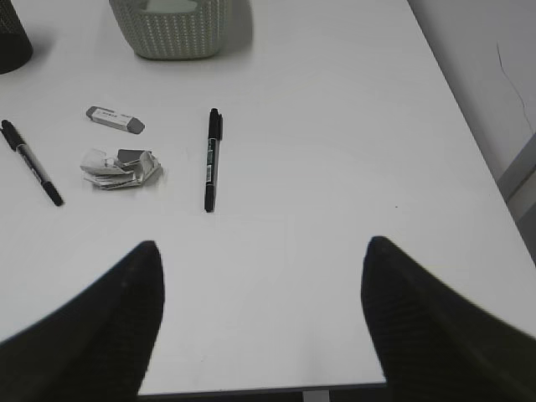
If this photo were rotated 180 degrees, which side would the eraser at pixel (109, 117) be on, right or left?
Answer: right
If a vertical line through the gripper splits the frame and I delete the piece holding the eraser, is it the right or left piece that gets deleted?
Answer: left
